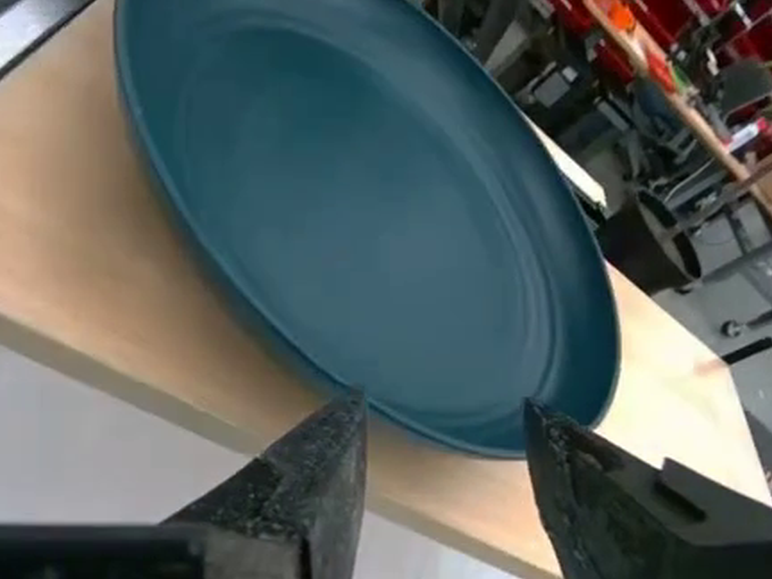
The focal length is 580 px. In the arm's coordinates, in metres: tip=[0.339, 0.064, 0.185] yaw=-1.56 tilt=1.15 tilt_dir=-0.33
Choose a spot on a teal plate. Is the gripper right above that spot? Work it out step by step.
Teal plate: at (363, 217)
Where the gripper would land: (312, 483)
Error right in the image ≈ 0.009 m
Error up in the image ≈ 0.095 m
Image right, in the arm's axes = (cos(yaw), sin(yaw)) = (cos(-1.56), sin(-1.56)) = (0.011, -1.000)
Image up, in the arm's axes = (-sin(yaw), cos(yaw)) = (1.000, 0.011)
Move = error right × image right + error up × image up = 0.009 × (0.011, -1.000) + 0.095 × (1.000, 0.011) = (0.095, -0.008) m
New position = tip + move = (0.339, 0.064) + (0.095, -0.008) = (0.434, 0.056) m
Length of the move = √(0.095² + (-0.008)²) = 0.095 m
Lined up (within 0.02 m)? 0.095 ≥ 0.02, so no
